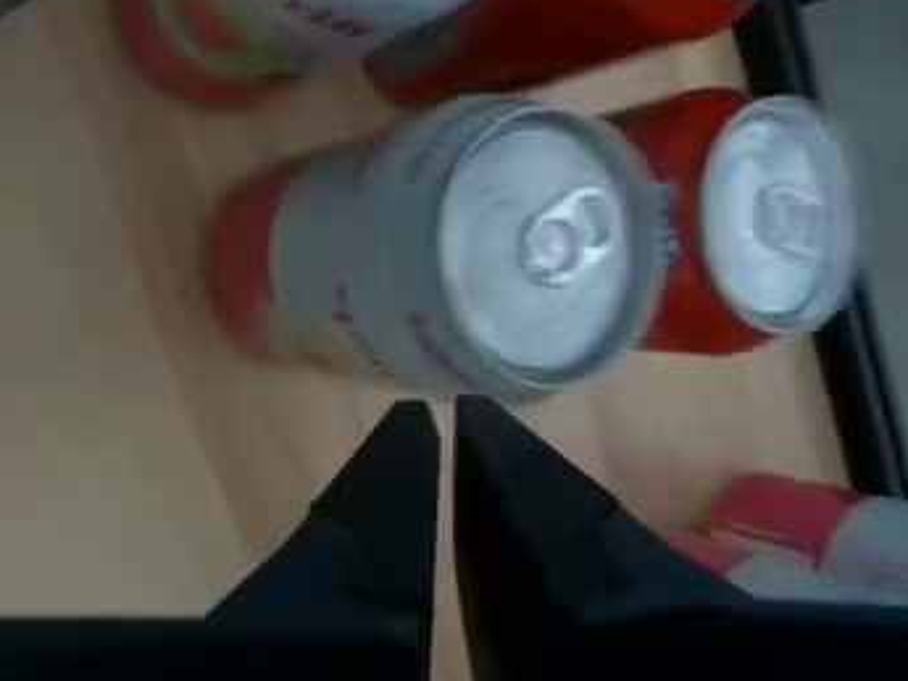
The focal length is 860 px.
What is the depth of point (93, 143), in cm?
24.8
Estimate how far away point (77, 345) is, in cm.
24.5
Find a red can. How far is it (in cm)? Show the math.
Pixel: (748, 159)
Edge pixels: (727, 89), (760, 342)
Span in the image = √((760 - 727)² + (342 - 89)²) = 255 px
Actual span ≈ 5.9 cm
Depth = focal length × actual span / span in the image = 860 × 5.9 / 255 = 19.9 cm
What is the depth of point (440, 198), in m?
0.160
